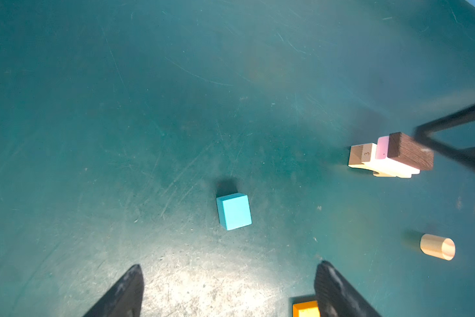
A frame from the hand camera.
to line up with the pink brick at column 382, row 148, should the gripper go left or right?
Right
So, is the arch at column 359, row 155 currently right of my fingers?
Yes
